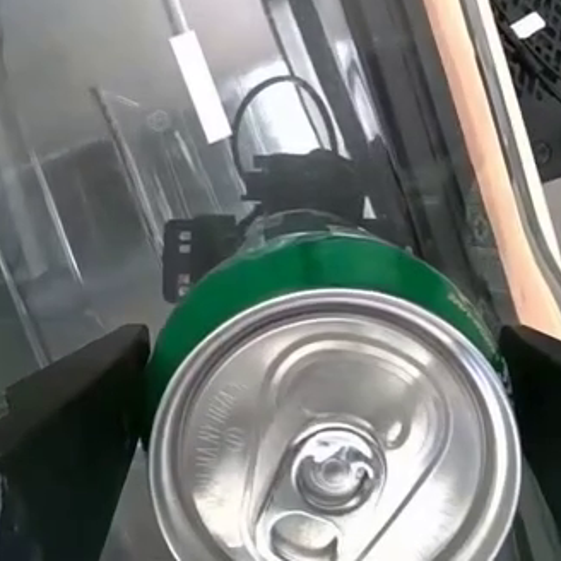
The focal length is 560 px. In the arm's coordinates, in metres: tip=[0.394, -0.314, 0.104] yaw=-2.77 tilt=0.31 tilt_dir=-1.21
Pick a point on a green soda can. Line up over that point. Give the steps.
Green soda can: pixel (332, 407)
Spot straight below the gripper: (321, 349)
Gap right in the picture ≈ 0.000 m
Gap up in the picture ≈ -0.003 m
Picture right, in the arm's axes = (cos(yaw), sin(yaw)) = (cos(-2.77), sin(-2.77)) = (-0.932, -0.363)
Picture up, in the arm's axes = (-sin(yaw), cos(yaw)) = (0.363, -0.932)
Move = gap right · picture right + gap up · picture up = 0.000 · (-0.932, -0.363) + (-0.003) · (0.363, -0.932) = (-0.001, 0.003) m
New position = tip + move = (0.394, -0.314) + (-0.001, 0.003) = (0.393, -0.311) m
Distance to move = √((-0.001)² + 0.003²) = 0.003 m
Lined up to begin with (within 0.02 m)? 0.003 < 0.02, so yes
